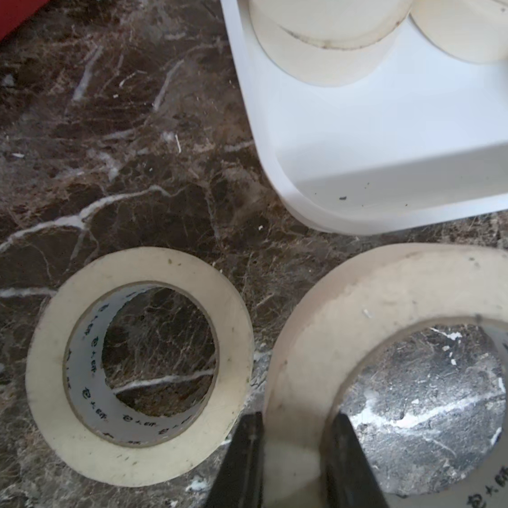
- is the tape roll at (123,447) closer to the camera than the white storage box at (411,147) or farther? one word please
- Closer
- Is the tape roll narrow enough to fit between gripper fingers that open to 260 mm?
- Yes
- In the frame, which way do you look from the tape roll to find the white storage box at (411,147): down or up?
- Up
- Which side of the image should the tape roll move toward to become horizontally centred?
- Right
- The tape roll is the destination. Which way should the white storage box at (411,147) be pushed: left or right?
- Left
